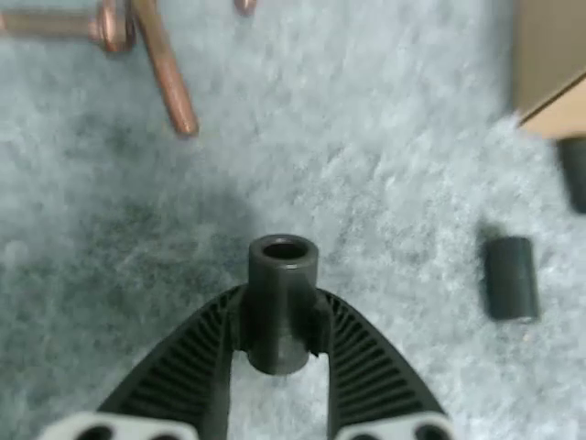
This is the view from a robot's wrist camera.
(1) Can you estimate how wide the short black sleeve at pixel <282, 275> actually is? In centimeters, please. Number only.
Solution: 2.3
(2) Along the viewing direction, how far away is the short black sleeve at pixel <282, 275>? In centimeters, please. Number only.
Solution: 10.0
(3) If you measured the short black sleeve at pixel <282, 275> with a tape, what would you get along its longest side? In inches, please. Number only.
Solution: 1.5
